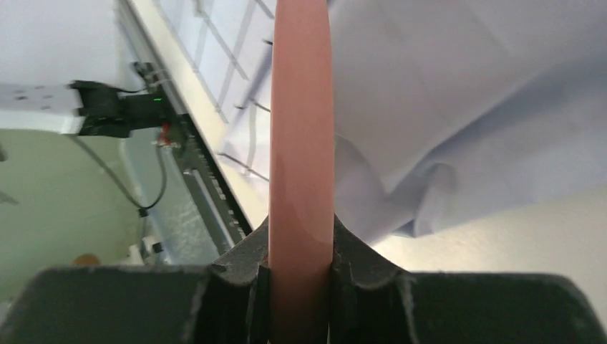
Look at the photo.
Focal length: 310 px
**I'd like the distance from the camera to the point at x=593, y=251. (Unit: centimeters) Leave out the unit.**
15.9

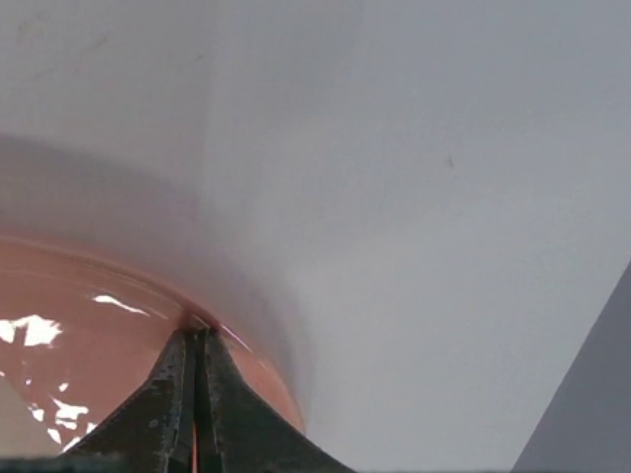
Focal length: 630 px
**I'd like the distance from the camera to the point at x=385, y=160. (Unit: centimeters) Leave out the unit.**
15.7

